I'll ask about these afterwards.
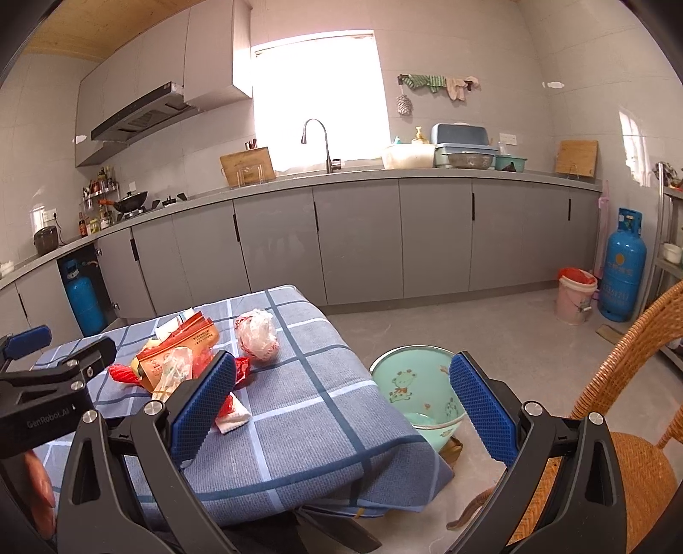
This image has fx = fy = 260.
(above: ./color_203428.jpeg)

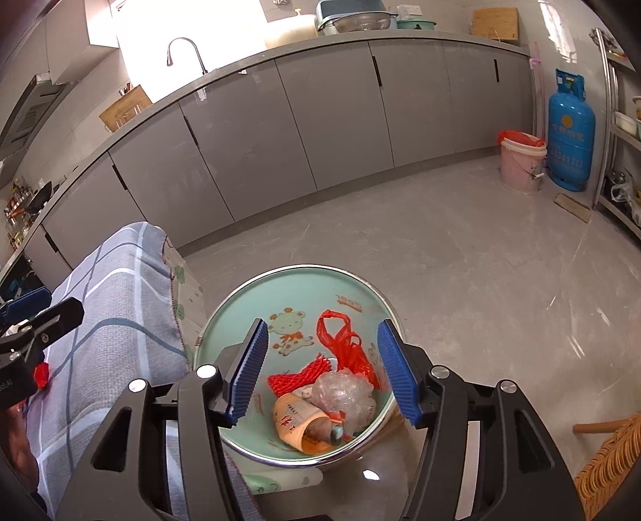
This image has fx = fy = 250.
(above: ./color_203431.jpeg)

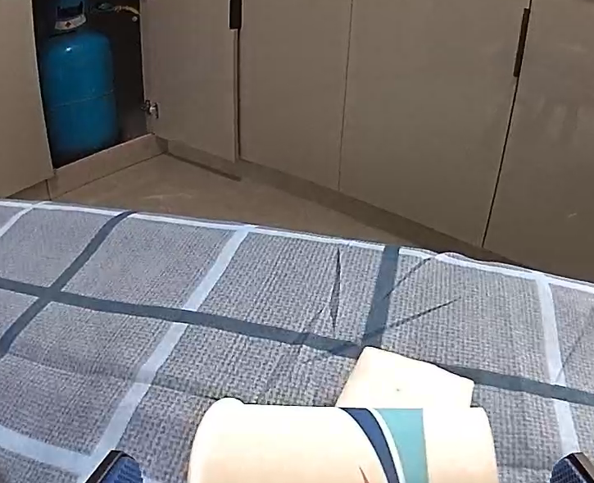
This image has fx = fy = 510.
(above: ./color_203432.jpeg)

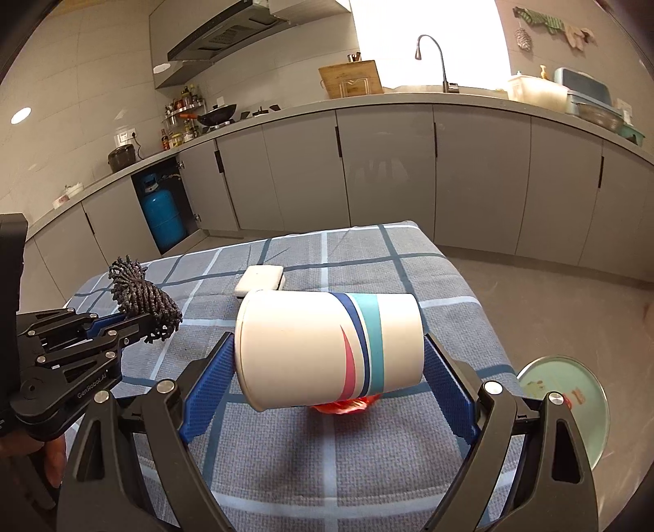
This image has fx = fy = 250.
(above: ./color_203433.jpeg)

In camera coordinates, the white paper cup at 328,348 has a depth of 0.1 m.
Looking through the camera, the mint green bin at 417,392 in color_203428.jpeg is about 0.6 m away.
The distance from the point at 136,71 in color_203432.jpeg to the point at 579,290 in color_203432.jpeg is 1.8 m.
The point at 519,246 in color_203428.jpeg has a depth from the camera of 1.3 m.
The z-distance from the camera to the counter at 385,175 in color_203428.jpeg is 1.2 m.
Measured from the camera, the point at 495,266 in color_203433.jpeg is 1.0 m away.
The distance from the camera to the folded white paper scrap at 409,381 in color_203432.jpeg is 0.2 m.
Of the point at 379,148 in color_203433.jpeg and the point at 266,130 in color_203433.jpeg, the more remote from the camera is the point at 266,130 in color_203433.jpeg.
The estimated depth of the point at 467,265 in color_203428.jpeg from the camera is 1.4 m.
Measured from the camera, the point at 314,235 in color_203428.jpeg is 1.3 m away.
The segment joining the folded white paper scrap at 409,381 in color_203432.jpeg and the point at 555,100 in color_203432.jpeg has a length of 0.9 m.
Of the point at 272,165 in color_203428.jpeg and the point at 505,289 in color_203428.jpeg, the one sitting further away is the point at 272,165 in color_203428.jpeg.
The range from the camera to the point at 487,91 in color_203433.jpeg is 1.0 m.
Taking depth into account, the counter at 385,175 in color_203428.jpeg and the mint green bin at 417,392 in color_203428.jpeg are 1.0 m apart.
